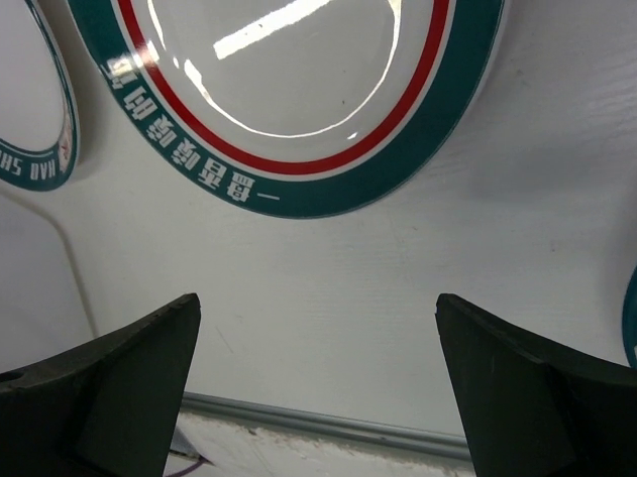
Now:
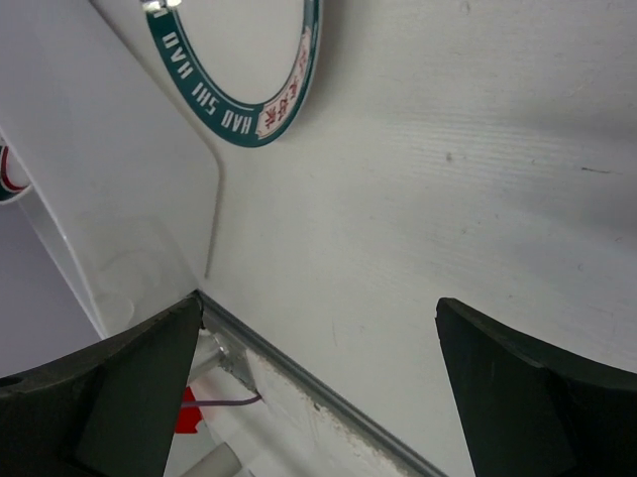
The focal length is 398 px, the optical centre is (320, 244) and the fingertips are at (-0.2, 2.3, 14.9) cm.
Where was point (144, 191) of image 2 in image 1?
out of view
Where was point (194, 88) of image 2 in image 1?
out of view
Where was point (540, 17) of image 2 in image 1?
out of view
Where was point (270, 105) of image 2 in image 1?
[62, 139]
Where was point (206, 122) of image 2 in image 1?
[16, 183]
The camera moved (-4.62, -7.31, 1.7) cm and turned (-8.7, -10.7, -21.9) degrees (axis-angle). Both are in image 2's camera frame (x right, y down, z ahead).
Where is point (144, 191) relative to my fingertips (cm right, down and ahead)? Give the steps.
In image 1: out of view, so can't triangulate
Depth ~ 31.3 cm
Right of the camera = (x - centre x) * depth / focal length = (144 - 320) * 31.3 / 398 = -13.8 cm
Down from the camera = (y - centre y) * depth / focal length = (191 - 244) * 31.3 / 398 = -4.2 cm
Offset = (right, down, depth) - fingertips = (-13.8, -4.2, 31.3) - (-0.2, 2.3, 14.9) = (-13.6, -6.5, 16.4) cm
Between the fingers? no
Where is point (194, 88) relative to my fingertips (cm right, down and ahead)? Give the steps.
In image 1: out of view, so can't triangulate
Depth ~ 31.0 cm
Right of the camera ~ -9.9 cm
Down from the camera ~ -12.3 cm
Offset = (right, down, depth) - fingertips = (-9.9, -12.3, 31.0) - (-0.2, 2.3, 14.9) = (-9.7, -14.6, 16.1) cm
Between the fingers? no
